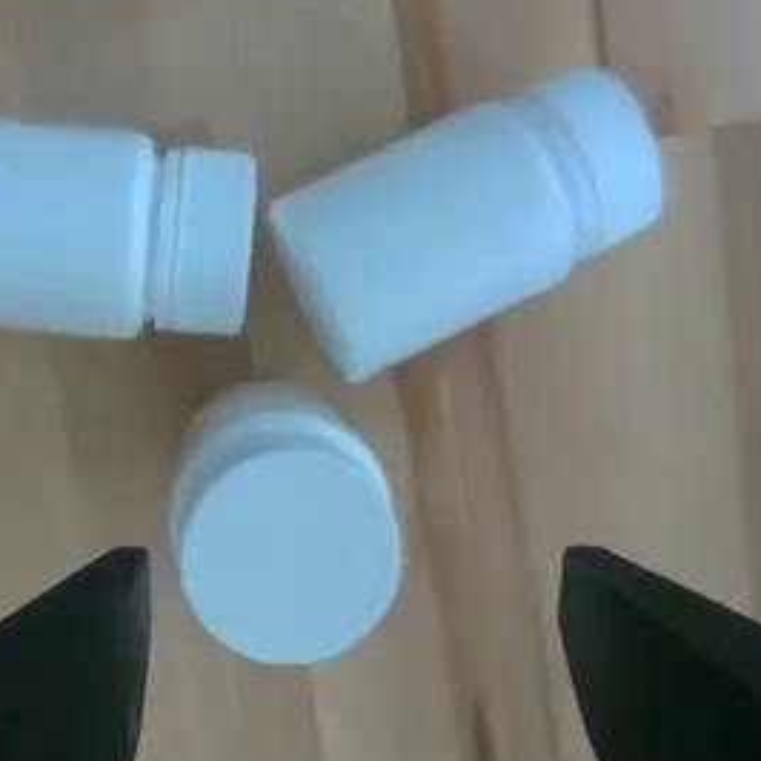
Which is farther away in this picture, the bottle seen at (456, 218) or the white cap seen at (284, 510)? The bottle
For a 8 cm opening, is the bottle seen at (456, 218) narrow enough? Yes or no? Yes
